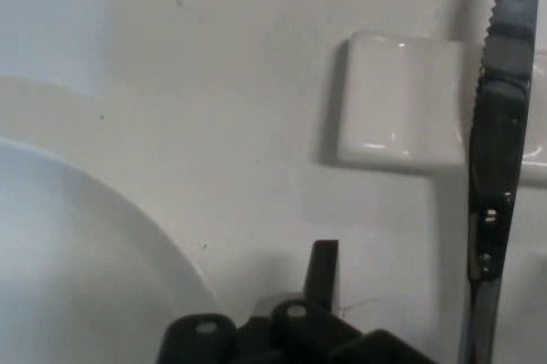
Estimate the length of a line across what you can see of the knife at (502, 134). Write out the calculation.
Real size ≈ 1.6 cm
Opposite edges: (471, 131), (524, 137)
Size in the image = √((524 − 471)² + (137 − 131)²) = 53 px
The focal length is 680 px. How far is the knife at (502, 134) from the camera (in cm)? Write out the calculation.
Distance = focal length × real size ÷ size in the image = 680 × 1.6 ÷ 53 = 20.5 cm
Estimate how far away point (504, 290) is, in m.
0.221
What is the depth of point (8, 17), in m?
0.214
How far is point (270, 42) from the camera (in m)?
0.220
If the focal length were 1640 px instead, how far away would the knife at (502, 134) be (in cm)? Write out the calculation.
Distance = focal length × real size ÷ size in the image = 1640 × 1.6 ÷ 53 = 49.5 cm
